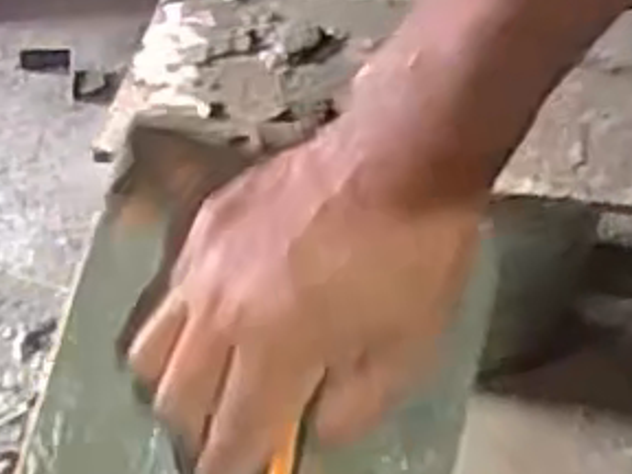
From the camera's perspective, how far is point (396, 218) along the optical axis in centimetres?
38.8

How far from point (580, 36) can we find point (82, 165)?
1.07 metres

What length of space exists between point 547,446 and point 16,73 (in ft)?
2.67

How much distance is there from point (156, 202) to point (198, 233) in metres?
0.04

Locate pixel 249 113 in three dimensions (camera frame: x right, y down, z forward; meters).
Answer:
(-0.048, -0.090, 0.892)

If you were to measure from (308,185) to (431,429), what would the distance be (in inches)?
5.09

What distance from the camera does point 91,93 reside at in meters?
1.54

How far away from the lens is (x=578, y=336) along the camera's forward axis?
49.58 inches

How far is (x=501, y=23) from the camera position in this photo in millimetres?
390

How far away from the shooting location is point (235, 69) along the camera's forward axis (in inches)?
37.06

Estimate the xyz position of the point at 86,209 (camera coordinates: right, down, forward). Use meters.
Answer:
(-0.254, -0.030, 1.355)

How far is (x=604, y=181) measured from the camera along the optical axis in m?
0.86

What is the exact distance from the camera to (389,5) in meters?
1.02

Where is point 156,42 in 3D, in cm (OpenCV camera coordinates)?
(-12.7, -15.6, 97.9)

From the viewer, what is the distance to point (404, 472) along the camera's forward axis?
48.8 centimetres

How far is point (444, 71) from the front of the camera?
397 mm

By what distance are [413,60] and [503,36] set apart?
31 mm

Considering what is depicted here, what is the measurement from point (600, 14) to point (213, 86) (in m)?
0.55
